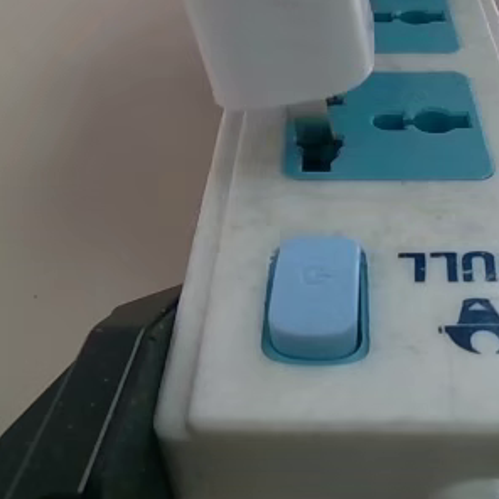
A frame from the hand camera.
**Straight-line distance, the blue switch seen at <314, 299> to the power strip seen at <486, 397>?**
approx. 2.3cm

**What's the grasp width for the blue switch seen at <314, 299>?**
approx. 1.1cm

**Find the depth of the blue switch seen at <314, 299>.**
approx. 7.9cm

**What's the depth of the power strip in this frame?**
approx. 7.4cm

